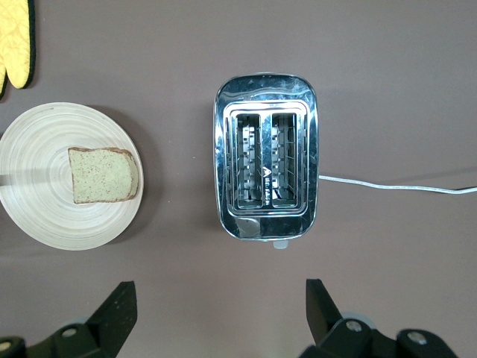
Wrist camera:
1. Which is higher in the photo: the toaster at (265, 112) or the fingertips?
the toaster at (265, 112)
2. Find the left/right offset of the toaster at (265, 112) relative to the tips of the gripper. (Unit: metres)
0.050m right
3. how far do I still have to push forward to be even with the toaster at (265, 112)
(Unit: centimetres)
26.7cm
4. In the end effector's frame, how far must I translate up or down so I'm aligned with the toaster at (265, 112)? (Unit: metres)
0.127m up
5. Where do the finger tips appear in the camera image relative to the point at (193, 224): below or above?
below
